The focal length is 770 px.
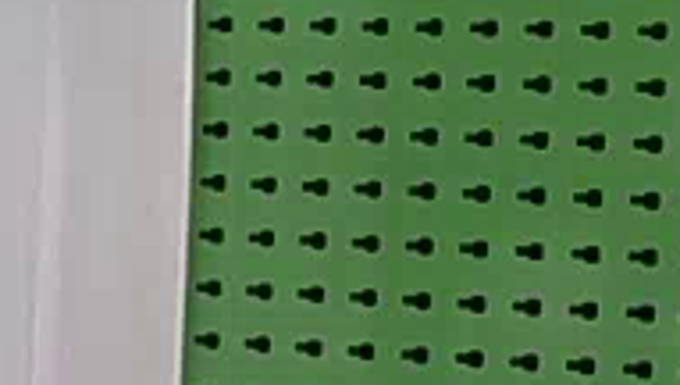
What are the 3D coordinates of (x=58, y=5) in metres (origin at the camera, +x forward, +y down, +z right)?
(0.559, -0.129, -0.191)

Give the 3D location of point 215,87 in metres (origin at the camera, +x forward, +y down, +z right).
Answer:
(0.741, -0.098, -0.113)

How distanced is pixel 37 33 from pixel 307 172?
0.857 feet

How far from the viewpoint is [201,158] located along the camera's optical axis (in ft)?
2.437

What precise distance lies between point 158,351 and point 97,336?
0.098m

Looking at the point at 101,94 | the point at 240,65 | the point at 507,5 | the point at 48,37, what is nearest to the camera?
the point at 48,37

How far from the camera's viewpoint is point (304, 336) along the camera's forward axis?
0.711m

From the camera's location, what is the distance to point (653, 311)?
636 millimetres

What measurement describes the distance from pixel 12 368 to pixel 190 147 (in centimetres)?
27.2

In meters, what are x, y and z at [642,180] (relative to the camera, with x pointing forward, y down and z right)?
(0.641, -0.011, 0.262)

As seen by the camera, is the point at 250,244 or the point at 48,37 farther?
the point at 250,244

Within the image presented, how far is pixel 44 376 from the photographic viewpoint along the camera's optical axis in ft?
1.818

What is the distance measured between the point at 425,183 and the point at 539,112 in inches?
4.69

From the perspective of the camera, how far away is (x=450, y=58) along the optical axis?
0.686 m

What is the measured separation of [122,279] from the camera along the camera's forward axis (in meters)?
0.641

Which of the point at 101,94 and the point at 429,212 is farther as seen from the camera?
the point at 429,212

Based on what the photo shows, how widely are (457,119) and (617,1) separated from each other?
17.3 centimetres

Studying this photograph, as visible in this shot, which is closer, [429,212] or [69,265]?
[69,265]

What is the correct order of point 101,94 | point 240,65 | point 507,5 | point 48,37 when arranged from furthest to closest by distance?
1. point 240,65
2. point 507,5
3. point 101,94
4. point 48,37

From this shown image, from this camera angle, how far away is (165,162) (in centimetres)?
70.3

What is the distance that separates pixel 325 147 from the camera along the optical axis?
2.336 feet

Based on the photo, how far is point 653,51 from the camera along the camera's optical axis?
64.2 centimetres

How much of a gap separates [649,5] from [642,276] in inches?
9.28
